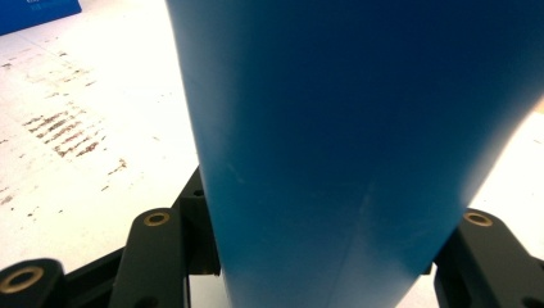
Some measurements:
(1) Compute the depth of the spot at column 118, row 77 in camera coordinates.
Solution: Approx. 0.279m
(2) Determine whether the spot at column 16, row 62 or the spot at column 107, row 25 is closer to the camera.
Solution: The spot at column 16, row 62
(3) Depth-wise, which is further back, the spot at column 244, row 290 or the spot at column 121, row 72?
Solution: The spot at column 121, row 72
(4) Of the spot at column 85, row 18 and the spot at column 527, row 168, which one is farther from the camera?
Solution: The spot at column 85, row 18
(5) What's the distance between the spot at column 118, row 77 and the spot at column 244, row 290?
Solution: Approx. 0.274m
